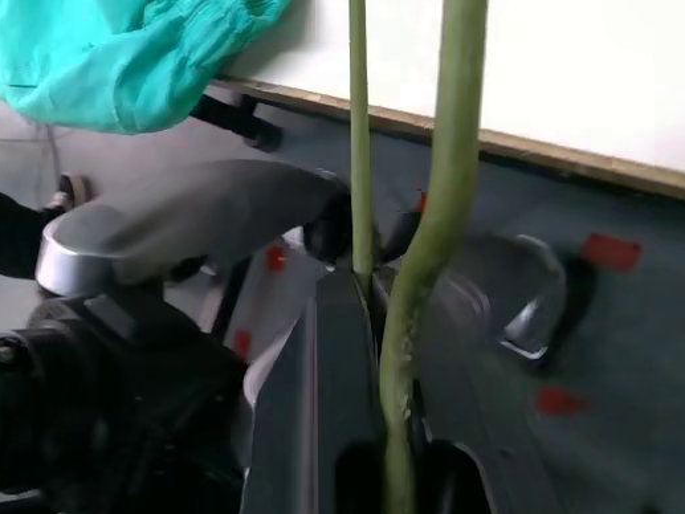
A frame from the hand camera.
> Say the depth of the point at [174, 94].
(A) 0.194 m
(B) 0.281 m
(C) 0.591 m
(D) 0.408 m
(A)
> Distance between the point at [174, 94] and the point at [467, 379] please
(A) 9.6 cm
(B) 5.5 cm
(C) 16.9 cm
(C)
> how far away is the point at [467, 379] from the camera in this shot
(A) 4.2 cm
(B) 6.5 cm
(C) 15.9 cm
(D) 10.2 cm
(B)
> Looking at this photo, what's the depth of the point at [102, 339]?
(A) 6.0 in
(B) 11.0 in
(B)
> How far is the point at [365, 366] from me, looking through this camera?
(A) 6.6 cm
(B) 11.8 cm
(A)
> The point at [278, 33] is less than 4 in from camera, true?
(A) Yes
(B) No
(B)
